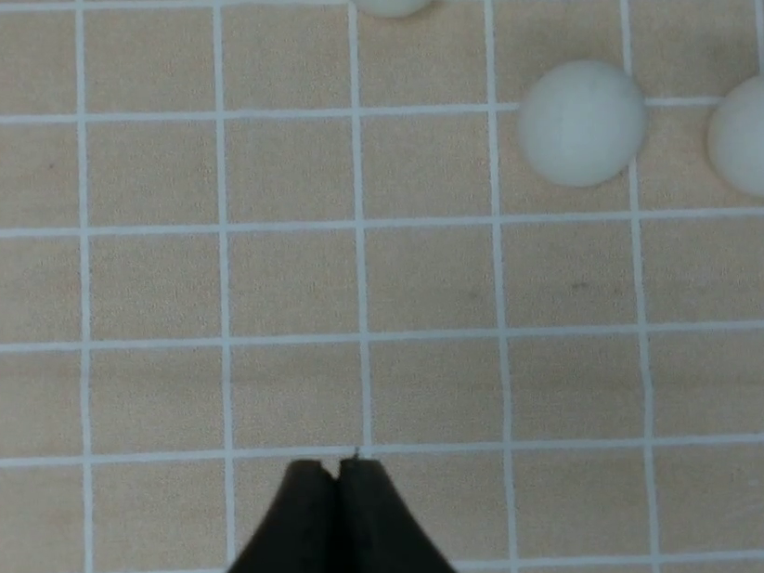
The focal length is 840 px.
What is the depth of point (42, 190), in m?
0.29
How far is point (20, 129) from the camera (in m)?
0.29
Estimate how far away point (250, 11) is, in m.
0.29
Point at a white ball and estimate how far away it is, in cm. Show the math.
Location: (583, 110)
Edges: (518, 123), (646, 123)
Size in the image = 646 - 518 = 128 px
Real size ~ 3.9 cm
Depth = focal length * real size / size in the image = 840 * 3.9 / 128 = 25.6 cm
